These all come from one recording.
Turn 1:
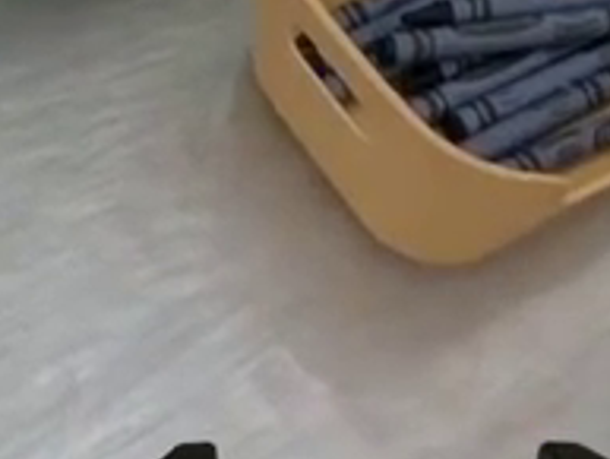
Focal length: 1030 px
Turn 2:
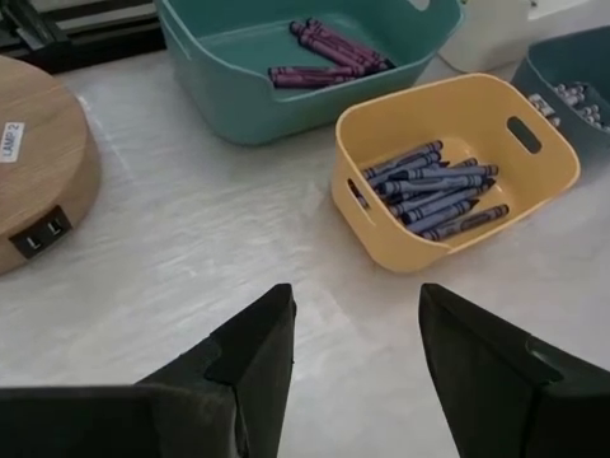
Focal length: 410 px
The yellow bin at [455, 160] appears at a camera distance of 0.328 metres.
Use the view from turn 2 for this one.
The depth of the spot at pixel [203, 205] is 0.273 metres.
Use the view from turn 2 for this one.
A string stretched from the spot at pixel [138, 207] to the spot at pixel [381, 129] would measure 0.169 metres.
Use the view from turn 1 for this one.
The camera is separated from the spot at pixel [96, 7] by 0.288 metres.
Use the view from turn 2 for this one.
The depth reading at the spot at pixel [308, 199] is 0.293 metres.
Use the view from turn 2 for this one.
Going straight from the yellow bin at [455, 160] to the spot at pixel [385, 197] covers 0.080 metres.
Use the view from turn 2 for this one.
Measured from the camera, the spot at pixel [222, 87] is 0.250 metres away.
